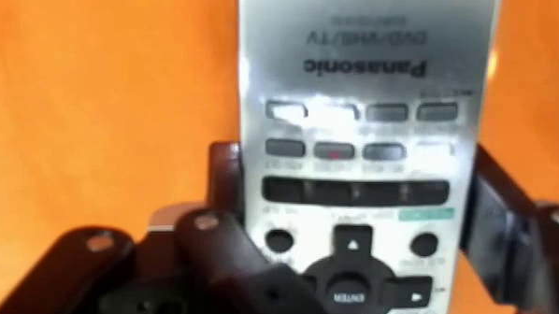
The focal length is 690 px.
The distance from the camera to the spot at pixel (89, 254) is 113 millimeters.
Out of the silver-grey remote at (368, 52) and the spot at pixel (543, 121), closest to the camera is the silver-grey remote at (368, 52).
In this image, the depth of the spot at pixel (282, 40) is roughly 131 millimeters.
